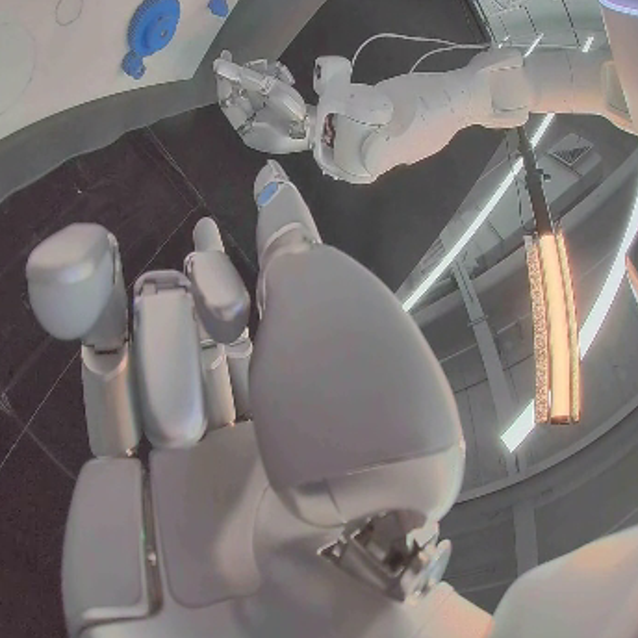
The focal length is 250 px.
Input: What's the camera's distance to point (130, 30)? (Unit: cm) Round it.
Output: 12 cm
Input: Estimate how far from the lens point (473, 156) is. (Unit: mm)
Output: 1225 mm
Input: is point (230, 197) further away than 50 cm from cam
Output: Yep
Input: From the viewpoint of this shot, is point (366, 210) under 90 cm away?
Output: Nope
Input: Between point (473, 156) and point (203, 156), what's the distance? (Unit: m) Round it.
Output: 1.47 m
